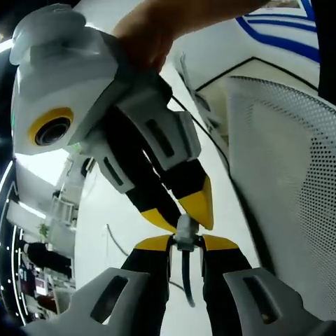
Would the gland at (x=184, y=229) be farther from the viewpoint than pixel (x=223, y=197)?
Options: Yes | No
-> No
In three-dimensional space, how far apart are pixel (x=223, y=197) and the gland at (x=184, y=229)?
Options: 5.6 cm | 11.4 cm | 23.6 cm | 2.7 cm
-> 23.6 cm
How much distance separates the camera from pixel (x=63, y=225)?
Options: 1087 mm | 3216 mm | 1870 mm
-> 1087 mm
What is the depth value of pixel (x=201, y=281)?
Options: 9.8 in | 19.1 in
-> 9.8 in
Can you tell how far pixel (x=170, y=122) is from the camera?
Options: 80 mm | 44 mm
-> 80 mm
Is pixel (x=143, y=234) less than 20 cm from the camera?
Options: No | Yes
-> No
